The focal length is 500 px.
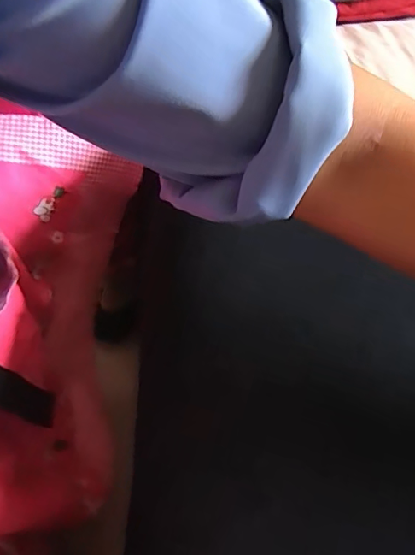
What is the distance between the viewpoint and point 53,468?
61.8 cm

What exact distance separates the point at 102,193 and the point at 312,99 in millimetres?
455

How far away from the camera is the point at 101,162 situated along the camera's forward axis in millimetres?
567

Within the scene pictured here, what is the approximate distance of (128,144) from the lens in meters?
0.220

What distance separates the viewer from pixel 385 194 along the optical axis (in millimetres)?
231

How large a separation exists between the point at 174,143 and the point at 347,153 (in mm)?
82

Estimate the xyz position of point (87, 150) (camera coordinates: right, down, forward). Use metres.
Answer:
(-0.125, -0.145, 0.544)

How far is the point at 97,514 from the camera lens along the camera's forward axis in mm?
575

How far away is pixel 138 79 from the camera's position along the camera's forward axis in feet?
0.583

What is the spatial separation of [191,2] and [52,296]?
0.481 meters

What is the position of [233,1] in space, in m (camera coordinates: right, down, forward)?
(0.011, -0.111, 0.184)

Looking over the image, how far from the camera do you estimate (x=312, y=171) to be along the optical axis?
0.660 feet

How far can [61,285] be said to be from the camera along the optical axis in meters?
0.618

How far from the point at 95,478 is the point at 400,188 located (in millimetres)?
536

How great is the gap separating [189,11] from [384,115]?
10.1 cm

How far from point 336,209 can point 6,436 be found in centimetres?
40.6

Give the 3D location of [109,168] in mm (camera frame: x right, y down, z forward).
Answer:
(-110, -135, 589)

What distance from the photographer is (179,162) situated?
8.64 inches
